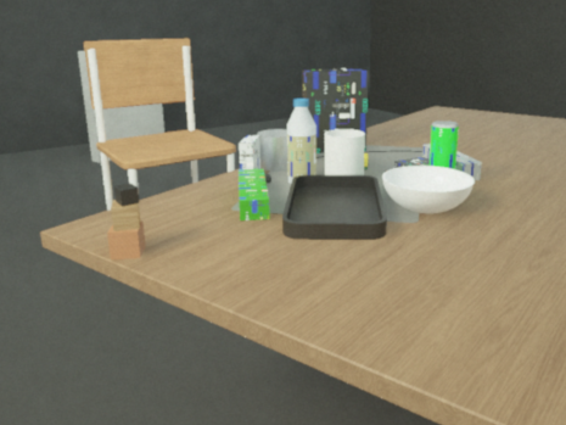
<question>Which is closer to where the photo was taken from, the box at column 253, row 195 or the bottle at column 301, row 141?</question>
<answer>Comparing the box at column 253, row 195 with the bottle at column 301, row 141, the nearer to the camera is the box.</answer>
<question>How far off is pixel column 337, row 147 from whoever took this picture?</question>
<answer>In camera coordinates, pixel column 337, row 147 has a depth of 43 inches.</answer>
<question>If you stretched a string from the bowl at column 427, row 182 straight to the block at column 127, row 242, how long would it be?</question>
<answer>A straight line from the bowl at column 427, row 182 to the block at column 127, row 242 would be 22 inches long.</answer>
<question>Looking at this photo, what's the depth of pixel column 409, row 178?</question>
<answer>Pixel column 409, row 178 sits 41 inches from the camera.</answer>
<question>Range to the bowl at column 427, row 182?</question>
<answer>The depth of the bowl at column 427, row 182 is 41 inches.</answer>
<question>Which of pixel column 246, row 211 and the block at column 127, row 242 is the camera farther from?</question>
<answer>Comparing pixel column 246, row 211 with the block at column 127, row 242, the object at greater depth is pixel column 246, row 211.</answer>
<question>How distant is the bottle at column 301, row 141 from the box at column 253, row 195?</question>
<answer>The straight-line distance between the box at column 253, row 195 and the bottle at column 301, row 141 is 8 inches.</answer>
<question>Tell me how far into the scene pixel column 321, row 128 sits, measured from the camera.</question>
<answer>The distance from the camera to pixel column 321, row 128 is 54 inches.</answer>
